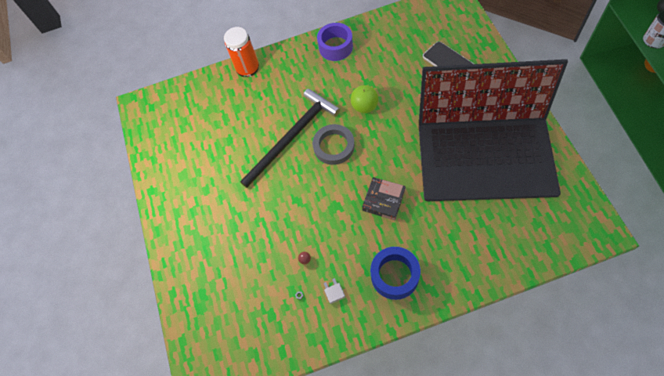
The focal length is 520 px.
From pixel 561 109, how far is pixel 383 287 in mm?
1322

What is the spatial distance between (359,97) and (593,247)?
2.202 ft

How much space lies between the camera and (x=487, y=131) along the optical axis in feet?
4.394

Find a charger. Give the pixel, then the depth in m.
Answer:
(333, 292), 1.195 m

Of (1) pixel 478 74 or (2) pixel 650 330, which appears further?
(2) pixel 650 330

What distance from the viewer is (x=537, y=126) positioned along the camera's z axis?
1333 millimetres

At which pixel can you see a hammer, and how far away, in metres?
(291, 134), 1.378 metres

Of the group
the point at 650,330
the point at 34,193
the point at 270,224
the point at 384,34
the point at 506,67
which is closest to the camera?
the point at 506,67

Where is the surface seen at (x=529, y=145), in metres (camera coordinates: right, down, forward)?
(0.500, -0.108, 1.311)

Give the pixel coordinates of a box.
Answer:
(384,198)

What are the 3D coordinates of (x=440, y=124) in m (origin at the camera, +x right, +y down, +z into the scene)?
(0.285, -0.168, 1.362)

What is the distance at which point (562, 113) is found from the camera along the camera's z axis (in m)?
2.056

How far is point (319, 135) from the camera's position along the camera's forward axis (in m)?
1.369

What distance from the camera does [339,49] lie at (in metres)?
1.456

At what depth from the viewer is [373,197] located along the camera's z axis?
4.185 ft

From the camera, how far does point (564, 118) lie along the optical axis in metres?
2.045

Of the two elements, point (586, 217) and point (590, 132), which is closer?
point (586, 217)

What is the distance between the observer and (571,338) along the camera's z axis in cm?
169.8

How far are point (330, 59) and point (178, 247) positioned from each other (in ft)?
2.207

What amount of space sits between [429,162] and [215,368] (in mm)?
710
